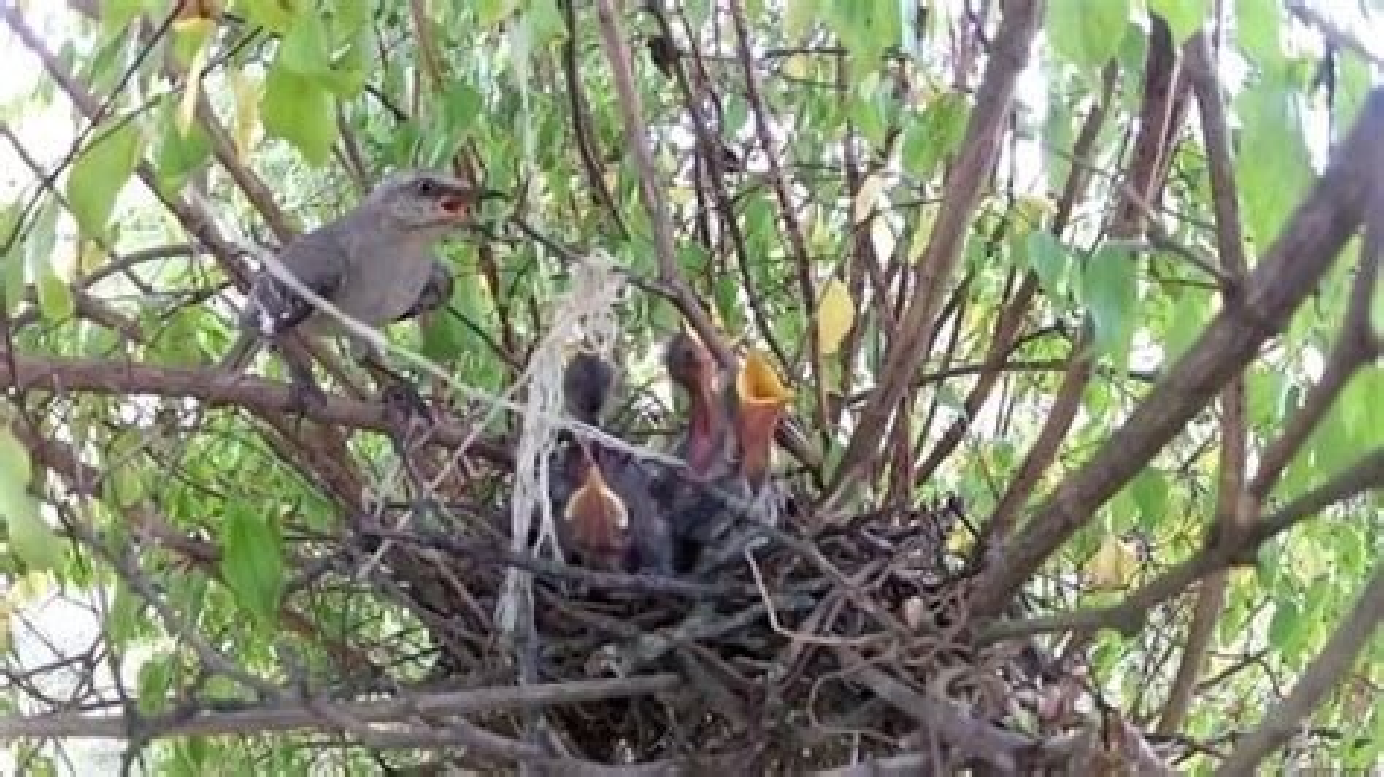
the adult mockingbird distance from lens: 1.54 m
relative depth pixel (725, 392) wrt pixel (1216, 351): 0.45 m
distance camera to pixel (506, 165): 1.57 m
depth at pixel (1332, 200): 0.83 m
